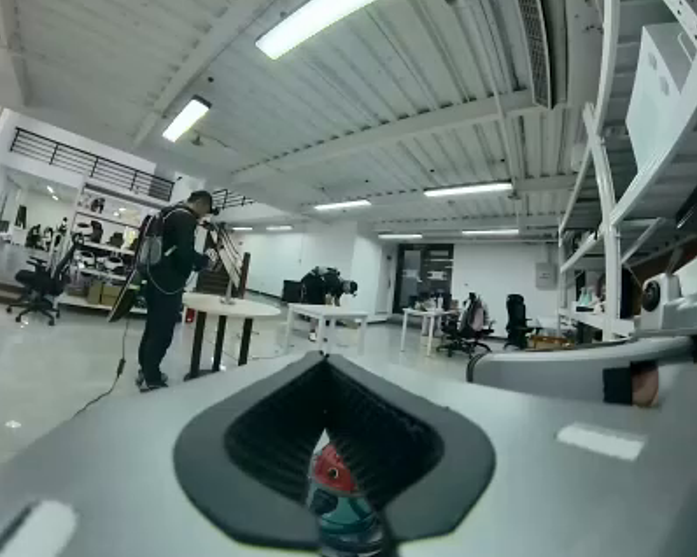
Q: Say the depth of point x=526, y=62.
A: 151 cm
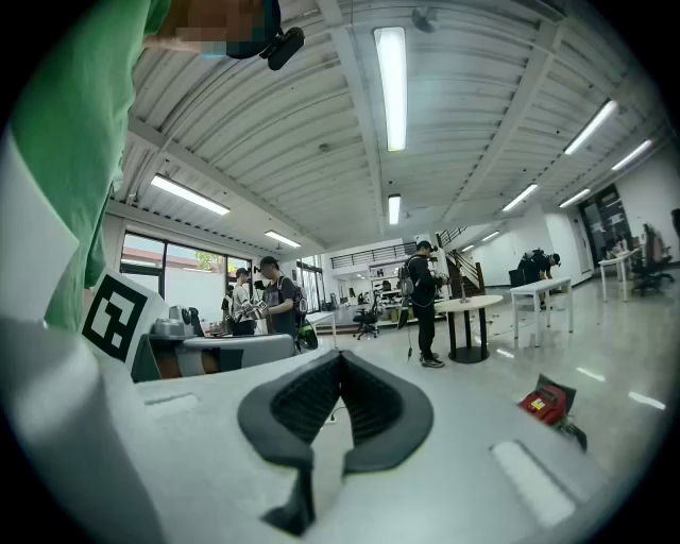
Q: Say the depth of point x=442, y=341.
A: 244 cm
